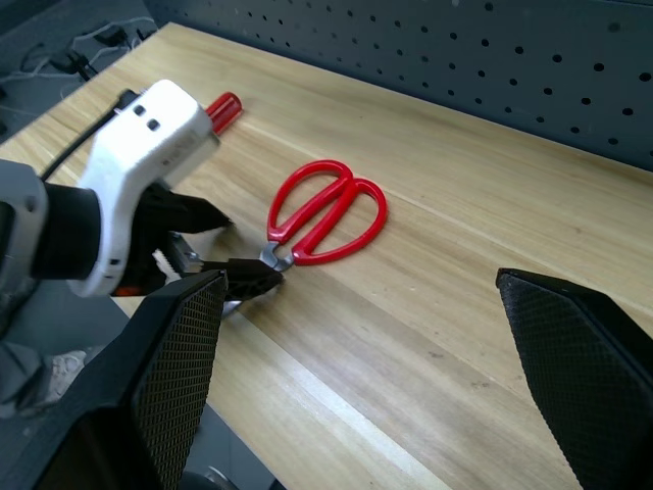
Estimate the distance between the camera and the spot at pixel column 482, row 207. No need to be exact.
about 27 cm
Say the depth of the spot at pixel column 241, row 340. No need to be exact.
about 26 cm
Need depth of the spot at pixel column 592, row 243 from the camera. No need to be exact.
about 24 cm
